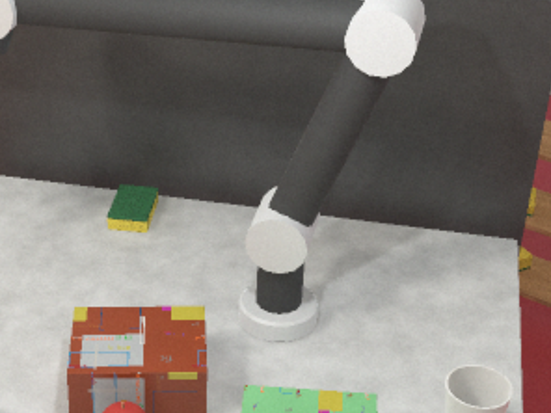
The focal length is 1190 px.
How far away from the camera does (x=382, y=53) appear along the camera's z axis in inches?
56.49

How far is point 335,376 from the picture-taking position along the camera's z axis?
5.363 ft

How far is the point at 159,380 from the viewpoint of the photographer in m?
1.50

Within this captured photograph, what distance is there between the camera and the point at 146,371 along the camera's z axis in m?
1.50

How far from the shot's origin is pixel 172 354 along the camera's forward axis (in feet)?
5.02
